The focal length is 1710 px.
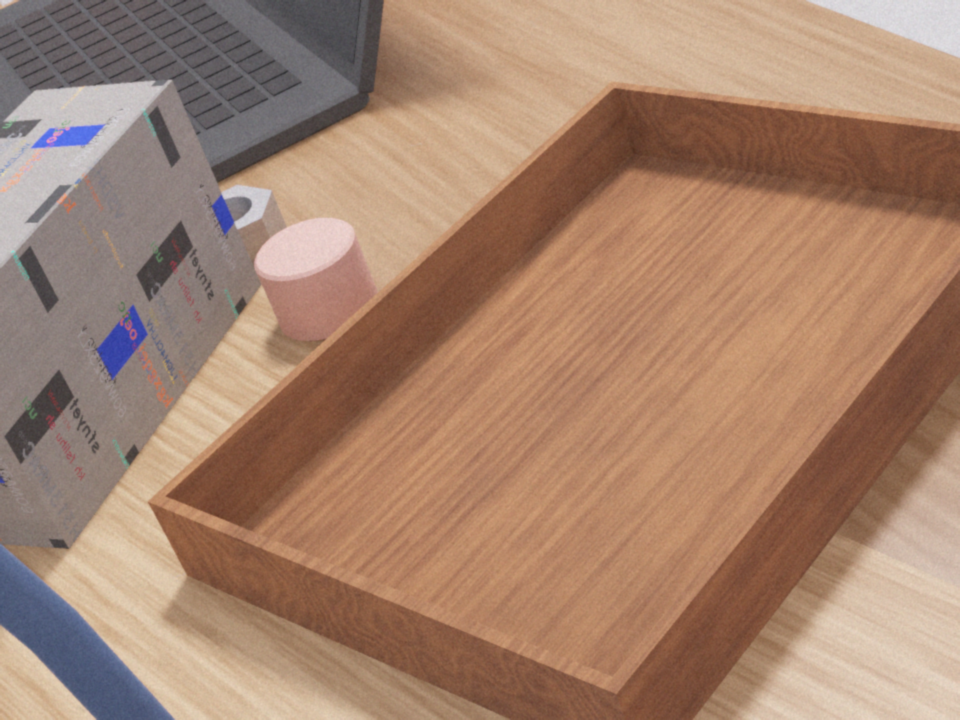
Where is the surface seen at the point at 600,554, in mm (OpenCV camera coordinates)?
(38, 61, 537)

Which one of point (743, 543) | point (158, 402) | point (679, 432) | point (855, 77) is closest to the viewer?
point (743, 543)

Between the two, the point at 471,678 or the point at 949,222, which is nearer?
the point at 471,678

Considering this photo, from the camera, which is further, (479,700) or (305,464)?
(305,464)

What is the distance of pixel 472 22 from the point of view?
2.902 feet

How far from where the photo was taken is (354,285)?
67.9cm

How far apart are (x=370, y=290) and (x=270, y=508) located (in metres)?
0.12

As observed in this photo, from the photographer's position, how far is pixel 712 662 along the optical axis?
47.9 cm

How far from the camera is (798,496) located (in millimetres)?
497

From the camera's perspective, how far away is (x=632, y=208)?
692 millimetres

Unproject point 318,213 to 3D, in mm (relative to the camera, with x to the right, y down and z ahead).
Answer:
(-73, -66, 770)

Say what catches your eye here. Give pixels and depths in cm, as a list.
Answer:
- cylinder (314, 277): 66.7 cm

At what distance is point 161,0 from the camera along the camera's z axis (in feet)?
3.29

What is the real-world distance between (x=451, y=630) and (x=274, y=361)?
0.740 ft

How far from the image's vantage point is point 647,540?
0.54 meters

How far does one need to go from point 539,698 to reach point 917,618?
110 mm

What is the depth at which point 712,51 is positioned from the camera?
2.577 feet

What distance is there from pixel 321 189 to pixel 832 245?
258 mm
